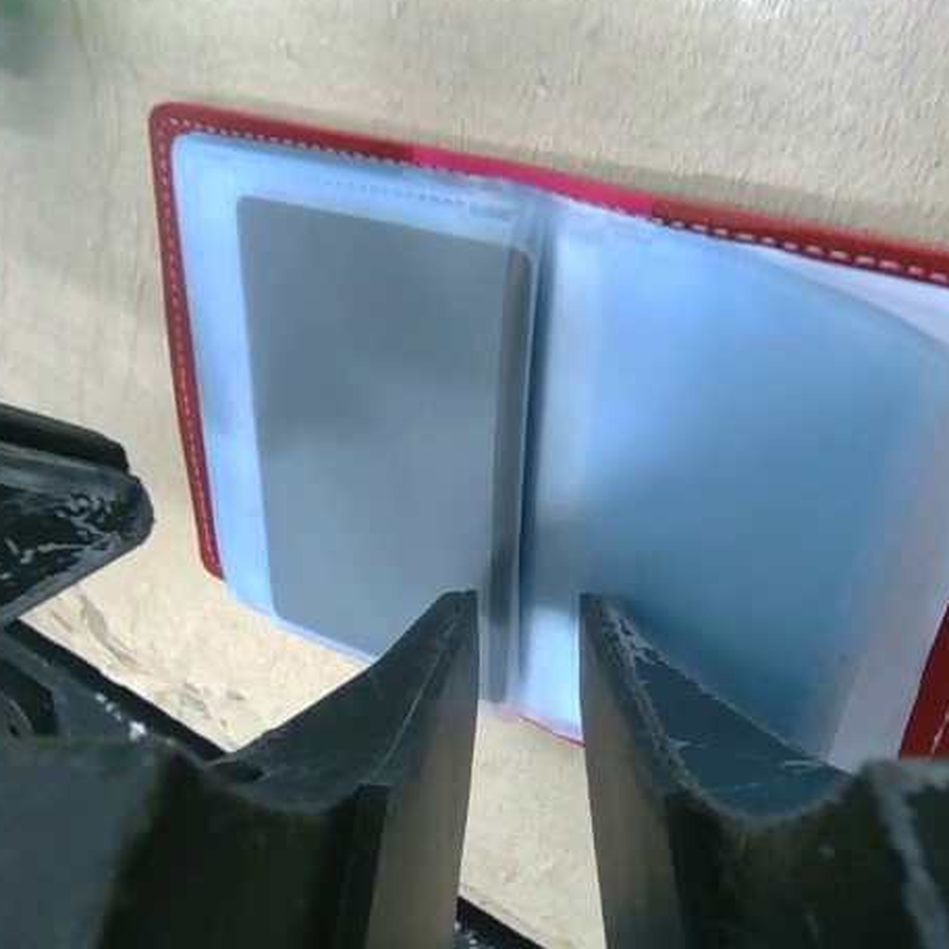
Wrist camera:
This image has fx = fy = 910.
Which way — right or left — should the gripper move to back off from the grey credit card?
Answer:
right
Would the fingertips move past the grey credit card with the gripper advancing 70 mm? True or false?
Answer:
True
